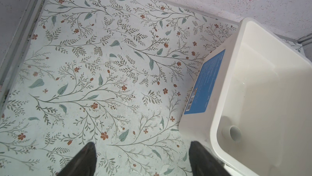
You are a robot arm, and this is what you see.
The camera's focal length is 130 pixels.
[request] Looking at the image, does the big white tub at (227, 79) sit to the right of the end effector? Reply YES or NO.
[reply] YES
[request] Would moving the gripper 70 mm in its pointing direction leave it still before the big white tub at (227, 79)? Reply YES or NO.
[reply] YES
